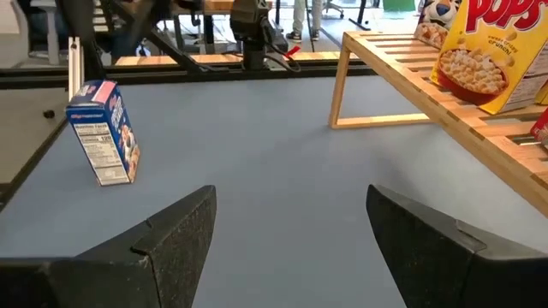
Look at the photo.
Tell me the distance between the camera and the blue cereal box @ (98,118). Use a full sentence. Along the camera's viewing axis, the blue cereal box @ (98,118) is 32.0 centimeters out.
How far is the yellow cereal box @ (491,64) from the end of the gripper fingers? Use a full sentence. The yellow cereal box @ (491,64) sits 22.0 centimeters from the gripper's fingertips.
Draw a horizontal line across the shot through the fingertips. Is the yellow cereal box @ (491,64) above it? Yes.
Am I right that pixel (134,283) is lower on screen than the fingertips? Yes.
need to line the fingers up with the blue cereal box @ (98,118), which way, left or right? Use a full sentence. From the hand's current position, the blue cereal box @ (98,118) is to the left.
